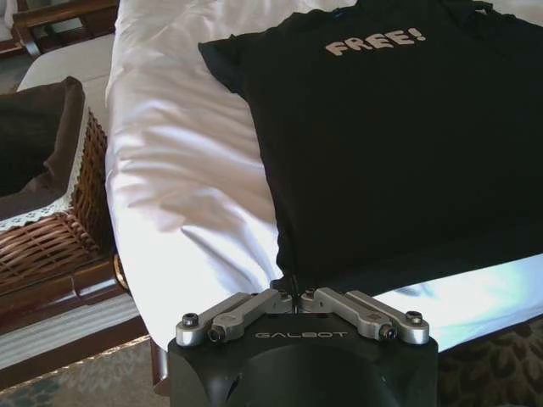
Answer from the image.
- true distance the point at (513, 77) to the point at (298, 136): 300 mm
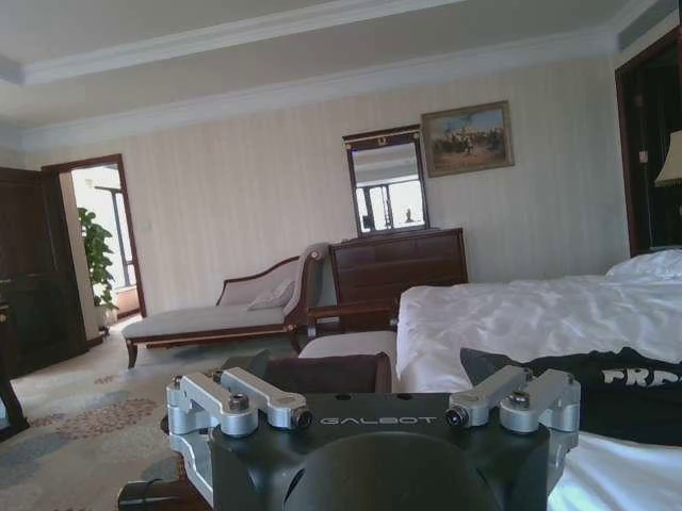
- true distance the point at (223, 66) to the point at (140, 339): 2430 mm
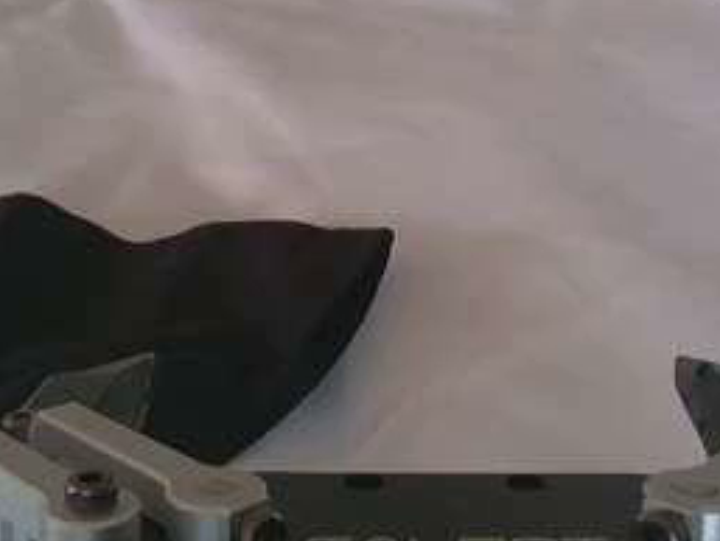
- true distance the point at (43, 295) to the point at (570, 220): 158 mm
